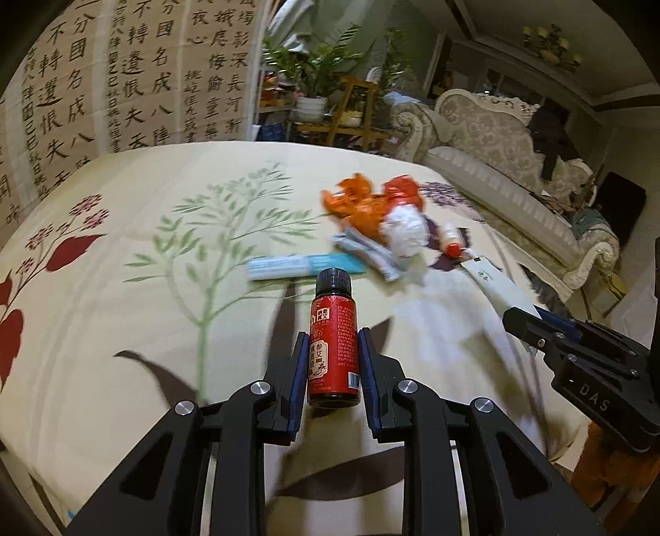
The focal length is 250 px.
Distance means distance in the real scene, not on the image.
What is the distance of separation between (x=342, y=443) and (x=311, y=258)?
0.134 meters

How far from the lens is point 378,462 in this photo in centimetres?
11.0

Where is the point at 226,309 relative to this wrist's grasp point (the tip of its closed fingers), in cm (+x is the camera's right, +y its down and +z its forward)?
(-7.2, -1.3, 3.0)

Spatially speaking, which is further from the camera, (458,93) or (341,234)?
(458,93)

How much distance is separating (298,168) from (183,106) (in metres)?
0.710

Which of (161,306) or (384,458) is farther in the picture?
(161,306)

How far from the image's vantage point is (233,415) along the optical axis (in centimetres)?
6.3

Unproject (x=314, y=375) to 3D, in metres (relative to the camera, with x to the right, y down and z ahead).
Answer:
(-0.008, 0.042, 0.101)

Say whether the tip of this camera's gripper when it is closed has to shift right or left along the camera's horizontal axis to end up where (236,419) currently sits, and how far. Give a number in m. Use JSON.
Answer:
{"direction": "left", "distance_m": 0.028}

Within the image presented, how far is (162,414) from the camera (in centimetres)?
10.1

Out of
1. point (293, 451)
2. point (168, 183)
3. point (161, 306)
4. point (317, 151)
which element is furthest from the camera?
point (317, 151)

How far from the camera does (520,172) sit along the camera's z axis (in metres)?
1.501

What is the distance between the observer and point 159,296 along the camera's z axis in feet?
0.500

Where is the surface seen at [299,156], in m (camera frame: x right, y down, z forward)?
(-0.055, -0.198, 0.378)

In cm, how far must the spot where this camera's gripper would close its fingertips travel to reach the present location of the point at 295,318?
4.6

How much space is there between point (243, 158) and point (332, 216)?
0.641ft

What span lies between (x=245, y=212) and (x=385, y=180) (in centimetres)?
22.9

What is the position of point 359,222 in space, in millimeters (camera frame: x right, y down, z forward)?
(24, -50, 225)

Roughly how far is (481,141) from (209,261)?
2.230 metres

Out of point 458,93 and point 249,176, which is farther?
point 458,93

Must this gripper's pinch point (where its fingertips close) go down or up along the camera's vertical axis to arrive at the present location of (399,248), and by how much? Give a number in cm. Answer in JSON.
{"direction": "up", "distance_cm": 6.0}

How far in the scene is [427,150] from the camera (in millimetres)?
1431

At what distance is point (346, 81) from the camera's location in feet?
3.040

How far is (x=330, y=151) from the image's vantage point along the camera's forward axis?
41.8cm

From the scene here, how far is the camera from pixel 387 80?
40.67 inches

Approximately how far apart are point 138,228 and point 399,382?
0.261 metres

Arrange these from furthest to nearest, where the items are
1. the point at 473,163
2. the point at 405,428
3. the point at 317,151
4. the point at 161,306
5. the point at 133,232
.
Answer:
1. the point at 473,163
2. the point at 317,151
3. the point at 133,232
4. the point at 161,306
5. the point at 405,428
